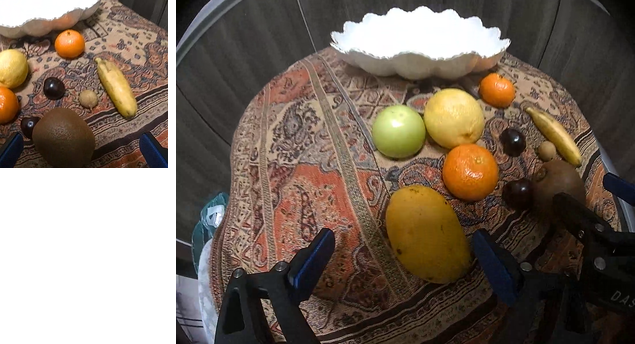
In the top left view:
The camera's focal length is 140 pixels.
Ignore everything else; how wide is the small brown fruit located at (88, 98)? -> 23 mm
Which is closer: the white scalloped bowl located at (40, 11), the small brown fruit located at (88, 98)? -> The small brown fruit
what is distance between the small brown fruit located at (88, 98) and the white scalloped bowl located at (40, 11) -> 268 mm
